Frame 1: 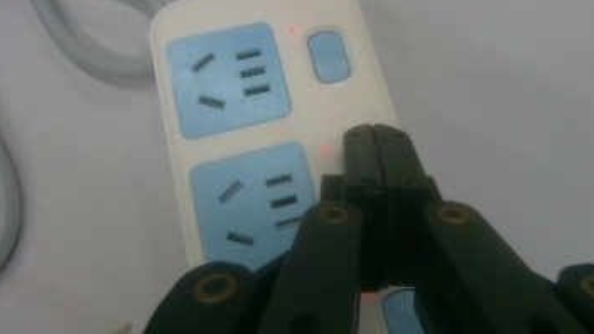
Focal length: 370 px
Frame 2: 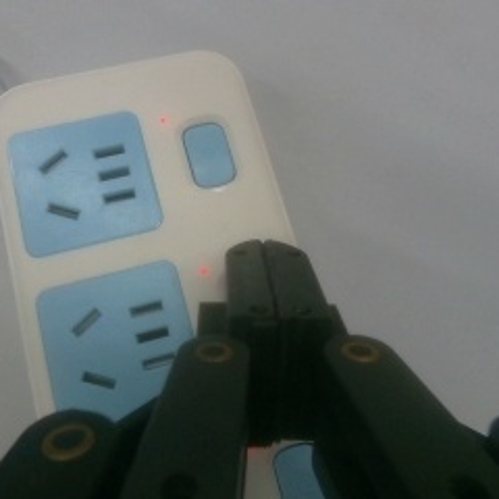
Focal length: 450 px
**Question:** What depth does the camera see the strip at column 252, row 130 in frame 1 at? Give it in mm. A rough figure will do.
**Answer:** Somewhere near 112 millimetres.

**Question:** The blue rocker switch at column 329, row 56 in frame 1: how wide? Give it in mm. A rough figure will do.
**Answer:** Close to 11 millimetres.

